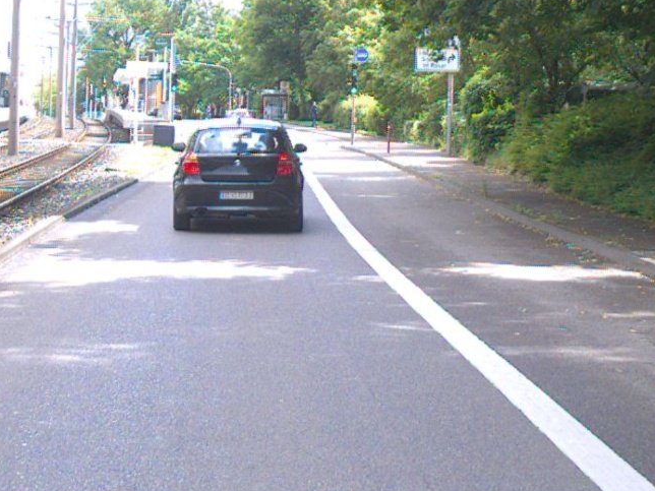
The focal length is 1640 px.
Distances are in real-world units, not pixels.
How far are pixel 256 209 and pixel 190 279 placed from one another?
5.30 metres

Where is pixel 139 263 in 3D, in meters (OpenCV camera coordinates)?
(-1.90, 0.18, 16.67)

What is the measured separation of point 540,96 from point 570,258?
19611 millimetres

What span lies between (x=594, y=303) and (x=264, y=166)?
719cm

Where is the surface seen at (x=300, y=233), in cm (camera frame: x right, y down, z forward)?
(-35, -16, 2111)

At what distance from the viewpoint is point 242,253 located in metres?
17.9

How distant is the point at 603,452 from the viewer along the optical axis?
7.72 metres

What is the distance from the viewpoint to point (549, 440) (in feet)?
26.2

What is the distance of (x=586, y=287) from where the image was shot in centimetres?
1527

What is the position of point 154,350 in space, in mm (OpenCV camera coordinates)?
(-1125, 647, 10709)

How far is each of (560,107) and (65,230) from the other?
19.0 m

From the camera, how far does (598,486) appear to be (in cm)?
696

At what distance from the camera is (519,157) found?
37.1 meters

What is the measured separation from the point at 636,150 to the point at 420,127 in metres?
43.1

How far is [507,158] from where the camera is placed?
4182cm

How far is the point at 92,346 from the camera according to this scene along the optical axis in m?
10.9

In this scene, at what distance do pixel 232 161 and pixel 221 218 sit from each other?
0.72 metres

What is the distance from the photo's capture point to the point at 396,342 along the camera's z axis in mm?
11232
